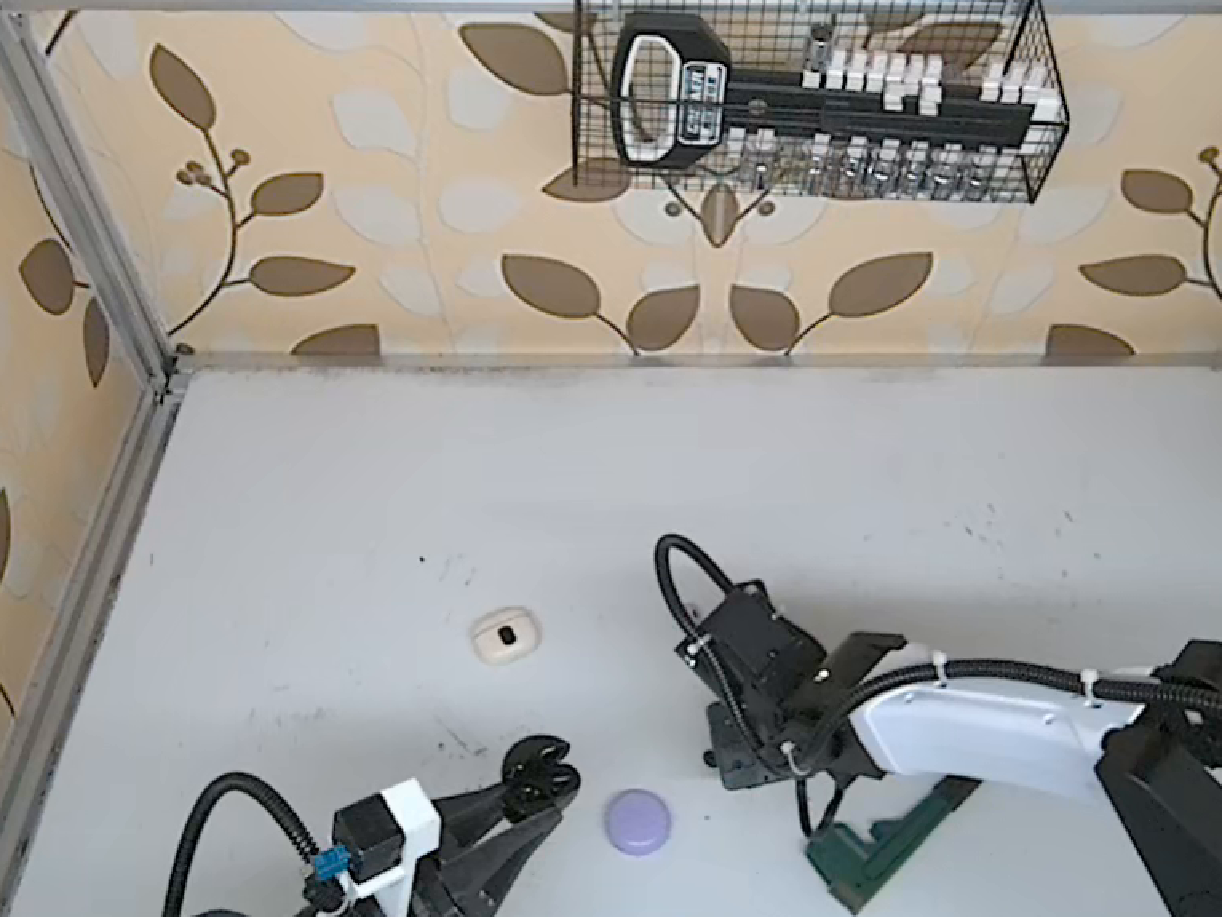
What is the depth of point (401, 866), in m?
0.599
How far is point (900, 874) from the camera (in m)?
0.886
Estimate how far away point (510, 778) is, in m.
0.685
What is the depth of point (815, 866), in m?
0.881
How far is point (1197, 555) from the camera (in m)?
1.071
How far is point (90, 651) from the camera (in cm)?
103.2
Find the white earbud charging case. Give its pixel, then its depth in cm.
(499, 638), 99.1 cm
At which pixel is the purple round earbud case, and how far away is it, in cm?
(638, 823), 90.1 cm
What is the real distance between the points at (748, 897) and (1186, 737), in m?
0.422
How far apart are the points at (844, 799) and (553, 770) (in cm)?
20.3
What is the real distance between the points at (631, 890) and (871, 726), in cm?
31.6
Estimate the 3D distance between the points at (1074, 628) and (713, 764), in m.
0.382
